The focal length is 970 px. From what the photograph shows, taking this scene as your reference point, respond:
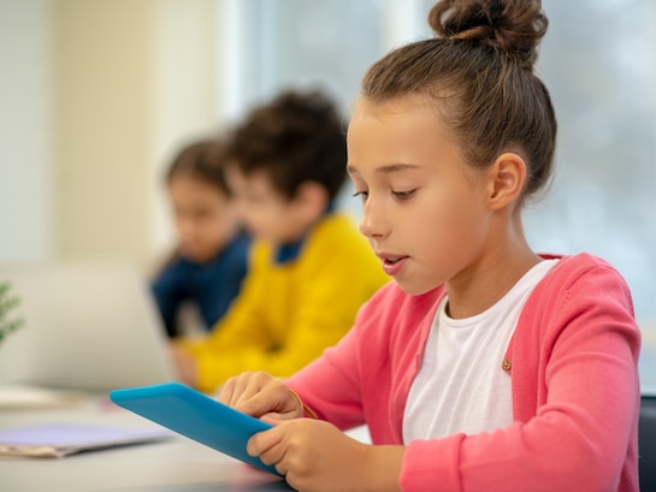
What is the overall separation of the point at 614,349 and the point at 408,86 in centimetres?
35

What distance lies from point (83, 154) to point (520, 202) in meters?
3.22

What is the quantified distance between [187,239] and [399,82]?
1.71 metres

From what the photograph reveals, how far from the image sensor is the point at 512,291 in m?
1.04

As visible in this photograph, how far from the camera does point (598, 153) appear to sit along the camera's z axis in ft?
8.94

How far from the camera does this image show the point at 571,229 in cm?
282

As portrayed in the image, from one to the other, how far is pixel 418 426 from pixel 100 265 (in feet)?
3.35

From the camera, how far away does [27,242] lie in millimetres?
4000

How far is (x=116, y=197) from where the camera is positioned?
396cm

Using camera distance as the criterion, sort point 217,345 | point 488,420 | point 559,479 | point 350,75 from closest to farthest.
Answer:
point 559,479 → point 488,420 → point 217,345 → point 350,75

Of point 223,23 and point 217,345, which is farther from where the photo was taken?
point 223,23

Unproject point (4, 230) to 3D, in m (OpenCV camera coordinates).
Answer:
(-1.29, -0.06, 3.89)

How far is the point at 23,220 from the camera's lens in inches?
157

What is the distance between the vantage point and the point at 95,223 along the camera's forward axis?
13.2ft

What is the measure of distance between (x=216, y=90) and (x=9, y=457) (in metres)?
2.88

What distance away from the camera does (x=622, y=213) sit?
2.68 meters

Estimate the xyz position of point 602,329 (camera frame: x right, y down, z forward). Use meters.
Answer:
(0.24, 0.07, 0.86)

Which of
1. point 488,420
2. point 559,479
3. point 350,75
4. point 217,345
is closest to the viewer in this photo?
point 559,479

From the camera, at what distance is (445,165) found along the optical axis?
0.99 meters

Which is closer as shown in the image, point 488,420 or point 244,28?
point 488,420

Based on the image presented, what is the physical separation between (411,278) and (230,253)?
1.72 metres

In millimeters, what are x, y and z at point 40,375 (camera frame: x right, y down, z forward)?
(-572, 259, 1937)

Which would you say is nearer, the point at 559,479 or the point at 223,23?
the point at 559,479
